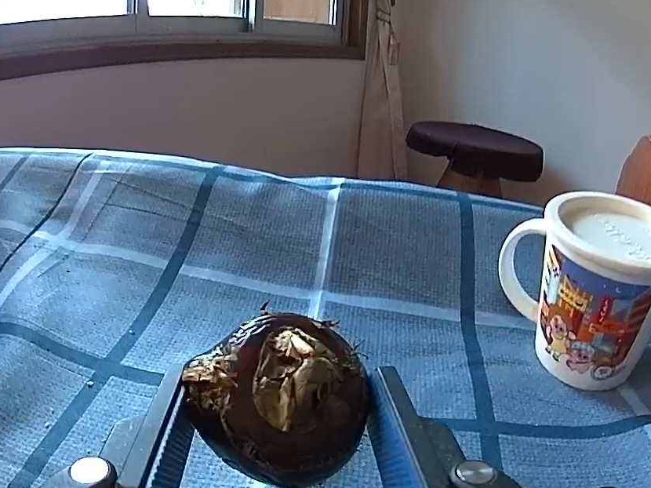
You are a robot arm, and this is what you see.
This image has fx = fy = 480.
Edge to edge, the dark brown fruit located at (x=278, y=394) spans 40 mm.
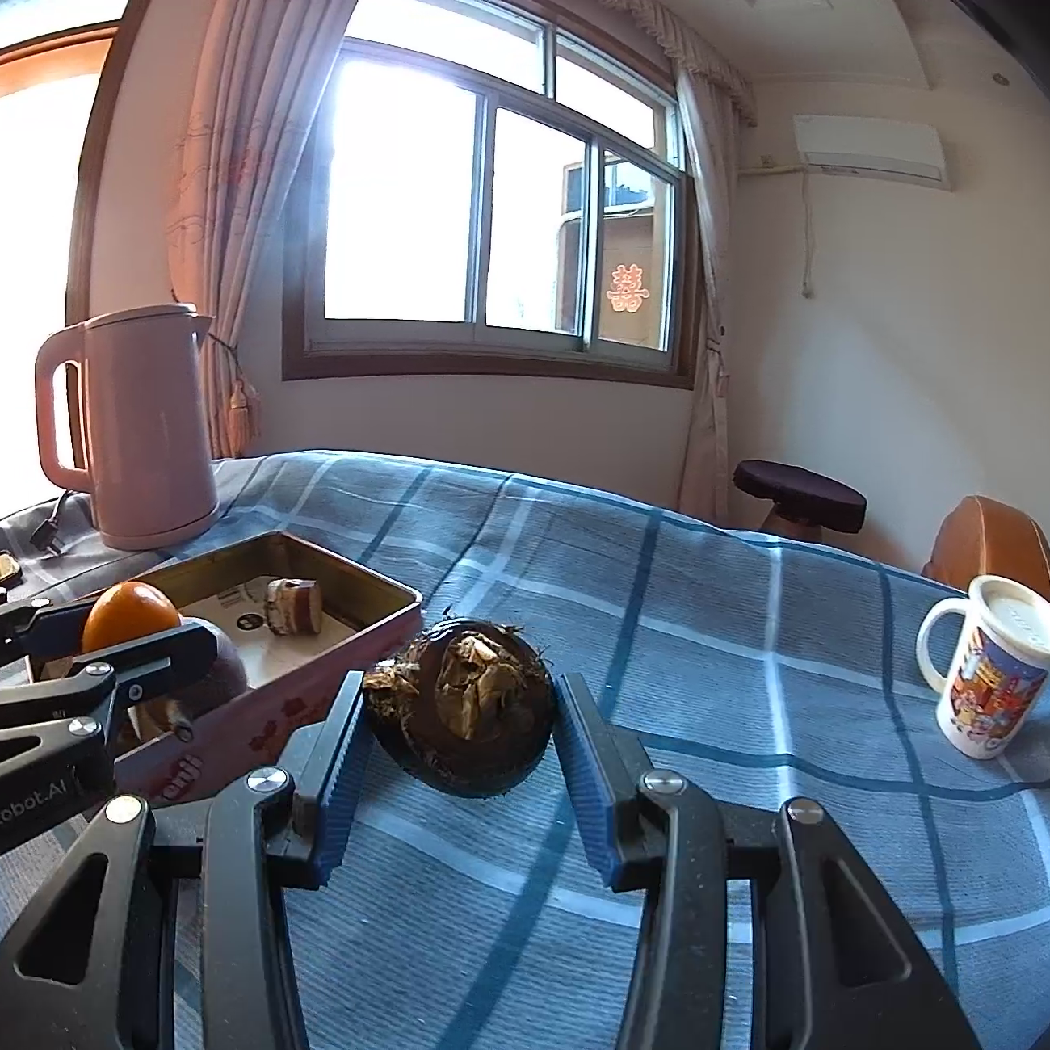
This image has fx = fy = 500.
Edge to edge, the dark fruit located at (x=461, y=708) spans 39 mm.
